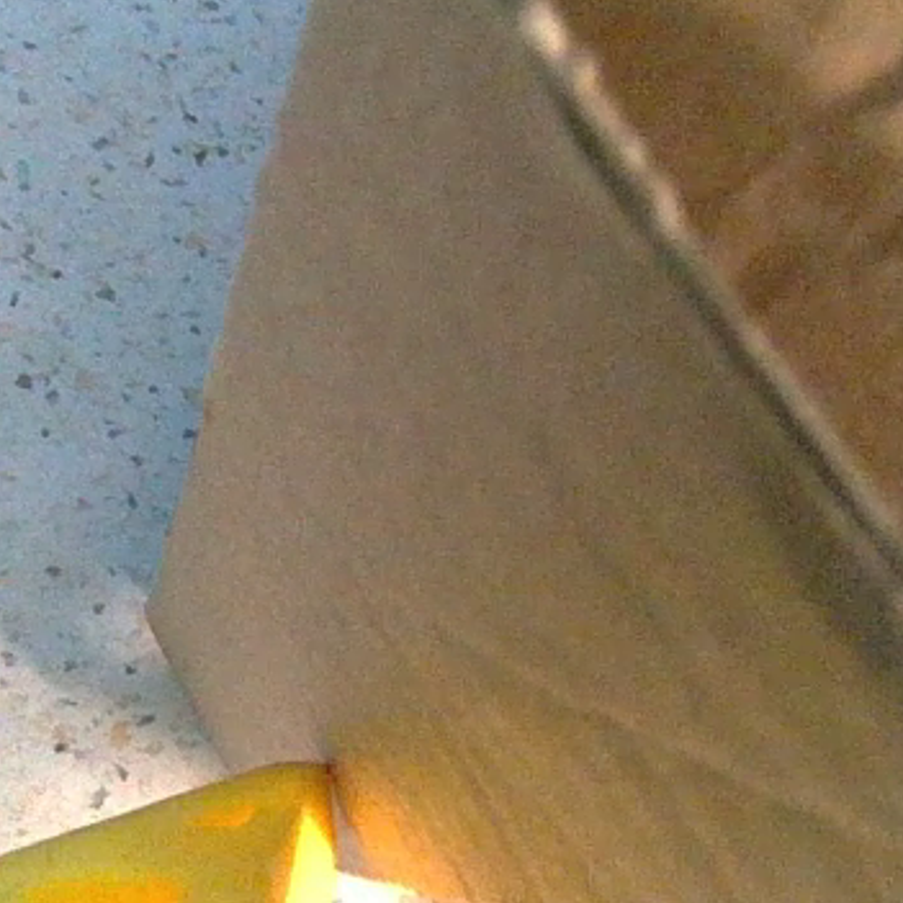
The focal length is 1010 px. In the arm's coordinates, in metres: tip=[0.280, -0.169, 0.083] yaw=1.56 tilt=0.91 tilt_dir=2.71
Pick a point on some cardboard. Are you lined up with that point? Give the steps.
Cardboard: pixel (549, 551)
Where the gripper would land if it went straight down: (270, 809)
Error right in the image ~ -0.019 m (measured in the arm's xy plane; from this camera angle, the point appears right of the landing spot)
Error up in the image ~ 0.015 m
Image right, in the arm's axes = (cos(yaw), sin(yaw)) = (cos(1.56), sin(1.56)) = (0.011, 1.000)
Image up, in the arm's axes = (-sin(yaw), cos(yaw)) = (-1.000, 0.011)
Move = error right * image right + error up * image up = -0.019 * (0.011, 1.000) + 0.015 * (-1.000, 0.011) = (-0.015, -0.019) m
Goal = tip + move = (0.280, -0.169) + (-0.015, -0.019) = (0.265, -0.188) m
Length of the move = sqrt((-0.015)**2 + (-0.019)**2) = 0.024 m
Lined up (within 0.02 m)? 0.024 >= 0.02, so no
